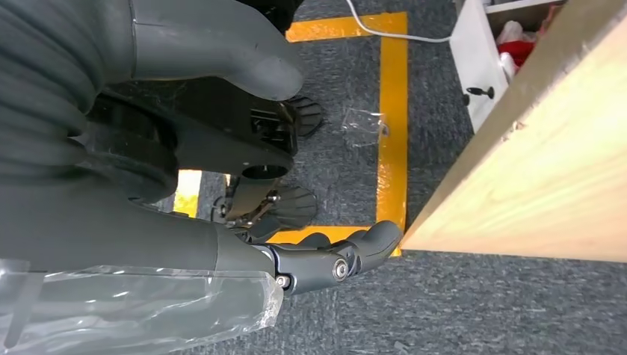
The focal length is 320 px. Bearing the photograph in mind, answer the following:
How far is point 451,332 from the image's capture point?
669mm

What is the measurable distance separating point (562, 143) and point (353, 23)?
92.7cm

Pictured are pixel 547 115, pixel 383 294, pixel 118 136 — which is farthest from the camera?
pixel 383 294

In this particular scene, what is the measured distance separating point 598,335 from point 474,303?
226 millimetres

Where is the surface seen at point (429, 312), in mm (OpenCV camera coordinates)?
(249, 289, 686)

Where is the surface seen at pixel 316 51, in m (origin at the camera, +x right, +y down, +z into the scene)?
(0.009, -0.361, 0.928)

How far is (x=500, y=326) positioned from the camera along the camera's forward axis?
65.8 centimetres

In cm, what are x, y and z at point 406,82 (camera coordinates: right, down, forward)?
(24.6, -25.0, 84.9)

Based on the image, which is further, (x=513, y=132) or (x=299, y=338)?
(x=299, y=338)

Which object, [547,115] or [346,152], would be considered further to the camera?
[346,152]

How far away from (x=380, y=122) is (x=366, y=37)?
27.0 cm

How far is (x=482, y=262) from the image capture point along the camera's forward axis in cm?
69.7

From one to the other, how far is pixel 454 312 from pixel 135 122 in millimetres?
708

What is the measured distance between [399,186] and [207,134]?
59.5 centimetres

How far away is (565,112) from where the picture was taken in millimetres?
97

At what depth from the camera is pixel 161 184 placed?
22.2cm

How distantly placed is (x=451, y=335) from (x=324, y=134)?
0.545 meters

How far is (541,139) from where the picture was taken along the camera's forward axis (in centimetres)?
11.6

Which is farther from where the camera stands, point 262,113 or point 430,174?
point 430,174

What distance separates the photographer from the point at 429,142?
2.598 ft

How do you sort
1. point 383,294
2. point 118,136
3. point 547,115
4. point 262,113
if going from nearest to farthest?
1. point 547,115
2. point 118,136
3. point 262,113
4. point 383,294

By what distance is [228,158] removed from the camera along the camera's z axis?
311mm

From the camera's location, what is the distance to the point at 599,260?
0.656 meters
